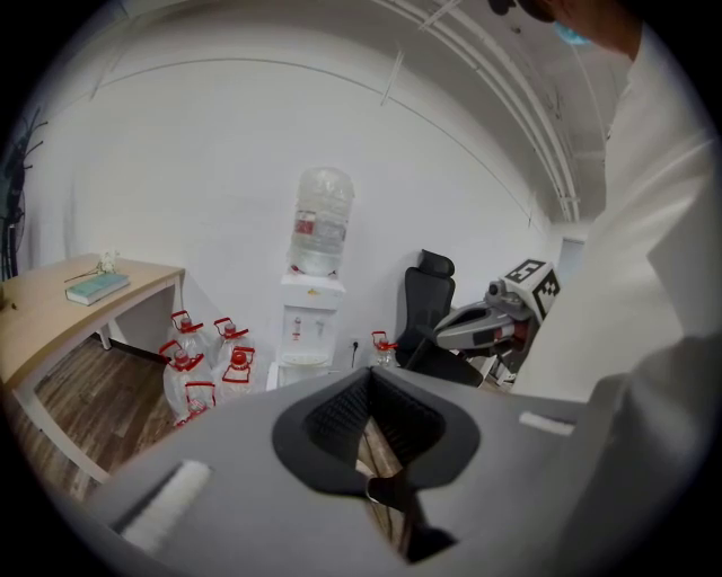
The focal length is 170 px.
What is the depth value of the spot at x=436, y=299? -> The depth is 121.3 centimeters.
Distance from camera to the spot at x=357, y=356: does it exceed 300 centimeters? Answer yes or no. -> No.
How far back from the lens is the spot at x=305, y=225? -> 68.3 centimeters.
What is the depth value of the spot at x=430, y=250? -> Close to 122.6 centimeters.
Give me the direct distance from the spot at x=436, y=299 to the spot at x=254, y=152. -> Straight line: 149.7 centimeters.
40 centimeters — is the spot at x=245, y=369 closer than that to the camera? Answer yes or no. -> No.
